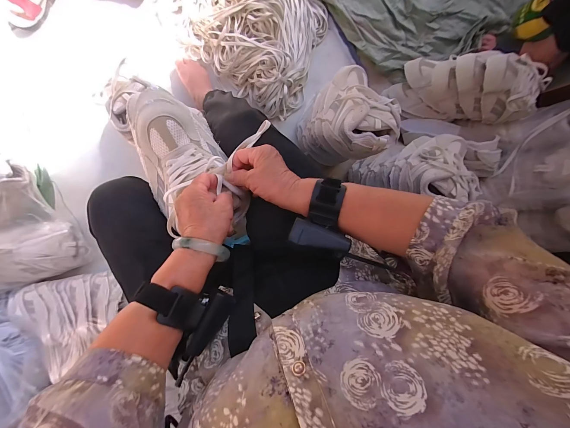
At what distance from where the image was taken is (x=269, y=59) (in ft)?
2.161

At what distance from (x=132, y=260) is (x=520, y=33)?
48.07 inches

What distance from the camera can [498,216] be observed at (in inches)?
8.67

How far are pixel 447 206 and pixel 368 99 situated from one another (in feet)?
1.051

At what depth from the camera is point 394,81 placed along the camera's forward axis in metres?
0.794

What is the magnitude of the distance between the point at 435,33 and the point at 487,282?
0.936 metres

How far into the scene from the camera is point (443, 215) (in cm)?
23.2

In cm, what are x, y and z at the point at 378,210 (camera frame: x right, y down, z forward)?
(10.0, -0.3, 26.1)

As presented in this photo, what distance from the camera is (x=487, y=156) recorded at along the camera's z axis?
0.606m

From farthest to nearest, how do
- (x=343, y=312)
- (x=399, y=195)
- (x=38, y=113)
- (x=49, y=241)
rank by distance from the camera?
(x=38, y=113) > (x=49, y=241) > (x=399, y=195) > (x=343, y=312)

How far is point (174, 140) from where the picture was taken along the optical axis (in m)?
0.349

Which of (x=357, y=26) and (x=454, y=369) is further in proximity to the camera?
(x=357, y=26)

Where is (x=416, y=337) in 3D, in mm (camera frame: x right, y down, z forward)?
(99, 93, 183)

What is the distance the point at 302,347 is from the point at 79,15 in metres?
1.054

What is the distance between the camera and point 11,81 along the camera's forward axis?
2.307ft

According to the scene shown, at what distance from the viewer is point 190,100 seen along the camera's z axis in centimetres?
69.5

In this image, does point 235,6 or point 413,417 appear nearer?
point 413,417

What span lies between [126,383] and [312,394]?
0.148 meters

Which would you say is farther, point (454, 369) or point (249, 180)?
point (249, 180)

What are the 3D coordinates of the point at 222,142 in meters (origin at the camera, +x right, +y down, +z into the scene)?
(-0.109, -0.123, 0.421)

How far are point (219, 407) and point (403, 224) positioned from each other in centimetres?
22.5

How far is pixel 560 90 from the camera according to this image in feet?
2.411

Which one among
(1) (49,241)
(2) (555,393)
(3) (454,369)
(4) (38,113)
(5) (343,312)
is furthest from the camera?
(4) (38,113)
